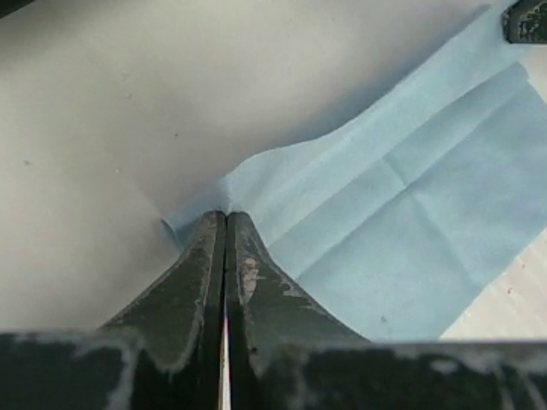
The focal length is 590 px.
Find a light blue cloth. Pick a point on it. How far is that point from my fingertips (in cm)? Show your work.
Where the fingertips would meet: at (226, 225), depth ≈ 14.9 cm
Light blue cloth: at (395, 214), depth ≈ 18.2 cm
Forward = object depth − fingertip depth = 18.2 − 14.9 = 3.3 cm
Right of the fingertips ≈ 5.2 cm
Down from the fingertips ≈ 0.1 cm
Straight-line distance = √(forward² + right² + down²) = √(3.3² + 5.2² + 0.1²) = 6.2 cm
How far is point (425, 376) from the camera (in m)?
0.032
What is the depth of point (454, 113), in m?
0.196
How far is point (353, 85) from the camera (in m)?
0.192
